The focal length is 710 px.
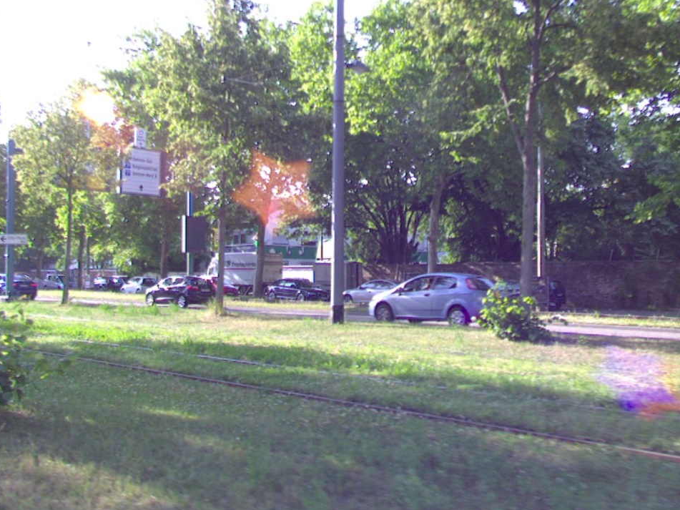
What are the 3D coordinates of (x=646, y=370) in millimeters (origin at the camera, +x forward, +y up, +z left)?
(10350, -1652, -4503)

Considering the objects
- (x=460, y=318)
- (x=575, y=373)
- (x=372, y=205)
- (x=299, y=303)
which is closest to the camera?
(x=575, y=373)

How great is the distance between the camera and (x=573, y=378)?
9.26 meters

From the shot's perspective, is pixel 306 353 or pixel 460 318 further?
pixel 460 318

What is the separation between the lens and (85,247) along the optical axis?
5066 cm

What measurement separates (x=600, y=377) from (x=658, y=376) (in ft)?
2.74

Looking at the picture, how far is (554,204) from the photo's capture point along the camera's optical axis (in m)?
43.0

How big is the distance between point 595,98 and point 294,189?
23619 mm

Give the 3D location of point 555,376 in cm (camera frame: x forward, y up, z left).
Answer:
(939, -157, -287)

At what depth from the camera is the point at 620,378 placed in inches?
367

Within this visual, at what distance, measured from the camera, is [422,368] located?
972cm

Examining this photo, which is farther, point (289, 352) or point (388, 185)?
point (388, 185)

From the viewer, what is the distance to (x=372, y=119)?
27254mm

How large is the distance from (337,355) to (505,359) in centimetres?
268

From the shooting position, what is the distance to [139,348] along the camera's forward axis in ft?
43.5

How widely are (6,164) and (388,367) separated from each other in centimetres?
2801

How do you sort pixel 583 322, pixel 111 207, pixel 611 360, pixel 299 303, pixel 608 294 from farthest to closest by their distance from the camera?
1. pixel 111 207
2. pixel 608 294
3. pixel 299 303
4. pixel 583 322
5. pixel 611 360

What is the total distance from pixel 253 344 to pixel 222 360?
227 cm

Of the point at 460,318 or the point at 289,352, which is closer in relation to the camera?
the point at 289,352

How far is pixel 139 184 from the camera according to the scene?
35.7m

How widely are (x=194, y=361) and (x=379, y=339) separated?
536 centimetres

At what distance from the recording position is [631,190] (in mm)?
42709

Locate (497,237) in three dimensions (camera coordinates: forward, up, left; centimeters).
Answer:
(4798, 115, -1067)
